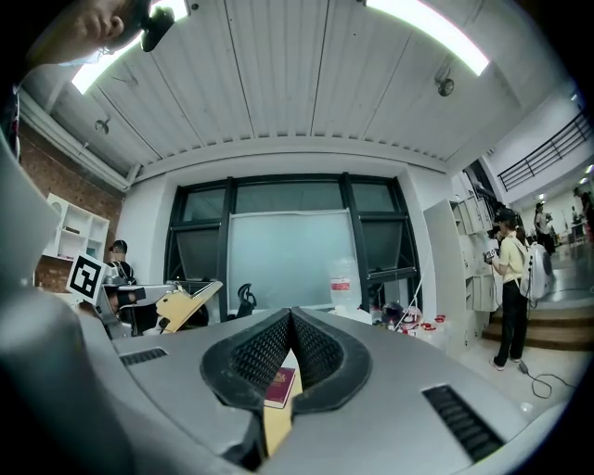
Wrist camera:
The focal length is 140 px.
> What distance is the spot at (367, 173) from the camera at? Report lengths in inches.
Around 74.3in.
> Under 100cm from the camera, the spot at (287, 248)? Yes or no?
No.
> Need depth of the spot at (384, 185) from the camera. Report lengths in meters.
Around 2.031m.
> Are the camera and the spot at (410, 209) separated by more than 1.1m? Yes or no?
Yes.
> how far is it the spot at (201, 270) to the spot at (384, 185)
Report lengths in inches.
Around 121.7in.
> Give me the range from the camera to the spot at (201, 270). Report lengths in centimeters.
Around 170.0cm.
